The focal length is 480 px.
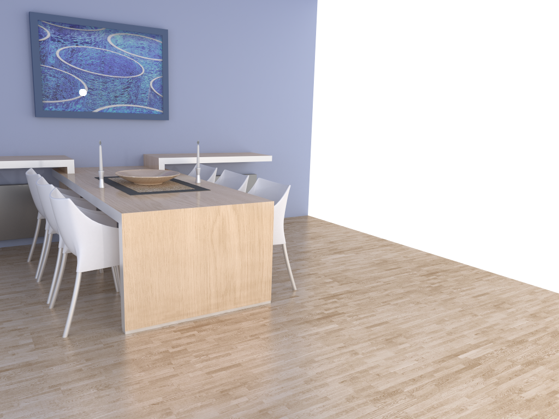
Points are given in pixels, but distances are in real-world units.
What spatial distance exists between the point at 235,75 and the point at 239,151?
86 centimetres

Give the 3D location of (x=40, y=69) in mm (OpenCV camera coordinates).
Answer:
(-2136, -1254, 4320)

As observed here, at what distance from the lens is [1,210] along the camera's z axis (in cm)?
434

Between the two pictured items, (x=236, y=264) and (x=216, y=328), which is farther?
(x=236, y=264)

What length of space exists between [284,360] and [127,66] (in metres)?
3.44

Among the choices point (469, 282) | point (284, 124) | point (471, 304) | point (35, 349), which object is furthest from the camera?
point (284, 124)

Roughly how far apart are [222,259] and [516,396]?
1.77m

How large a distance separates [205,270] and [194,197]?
0.52m

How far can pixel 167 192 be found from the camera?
11.2ft

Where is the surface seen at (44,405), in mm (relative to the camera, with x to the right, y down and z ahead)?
(-1026, 857, 2113)

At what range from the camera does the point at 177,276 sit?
2924 millimetres

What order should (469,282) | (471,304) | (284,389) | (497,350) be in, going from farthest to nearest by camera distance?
1. (469,282)
2. (471,304)
3. (497,350)
4. (284,389)

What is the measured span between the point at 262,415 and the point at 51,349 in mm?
1267

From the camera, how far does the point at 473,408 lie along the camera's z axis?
2.20m

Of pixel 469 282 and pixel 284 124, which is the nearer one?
pixel 469 282

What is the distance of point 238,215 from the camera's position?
3087 mm

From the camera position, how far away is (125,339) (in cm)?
275

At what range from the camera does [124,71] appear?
186 inches

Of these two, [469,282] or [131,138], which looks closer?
[469,282]

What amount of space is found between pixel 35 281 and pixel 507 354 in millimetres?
3245

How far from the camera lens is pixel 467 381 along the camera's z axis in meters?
2.43

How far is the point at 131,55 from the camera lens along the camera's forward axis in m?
4.74

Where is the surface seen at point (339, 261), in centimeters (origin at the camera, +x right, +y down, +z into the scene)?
(54, 47, 438)
